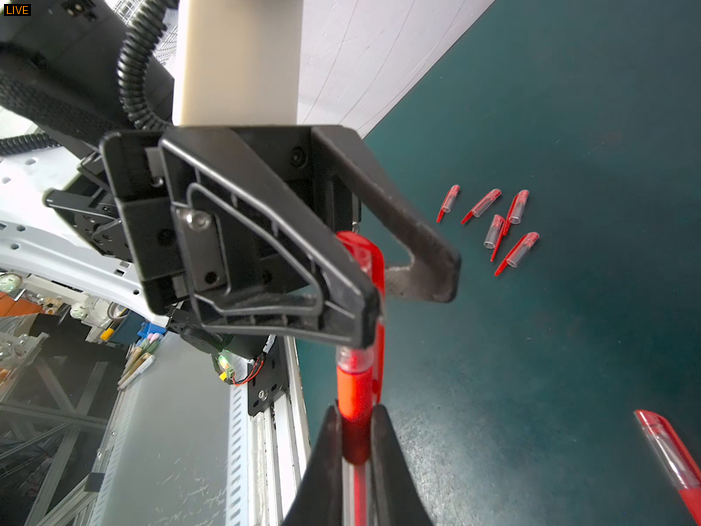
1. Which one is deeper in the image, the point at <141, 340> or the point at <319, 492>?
the point at <141, 340>
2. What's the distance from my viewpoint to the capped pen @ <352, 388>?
84 millimetres
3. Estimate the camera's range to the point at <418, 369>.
288 millimetres
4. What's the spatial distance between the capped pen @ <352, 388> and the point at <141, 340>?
884 millimetres
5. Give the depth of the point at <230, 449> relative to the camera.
390 millimetres
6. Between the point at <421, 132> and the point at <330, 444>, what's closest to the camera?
the point at <330, 444>
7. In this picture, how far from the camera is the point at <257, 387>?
406 millimetres
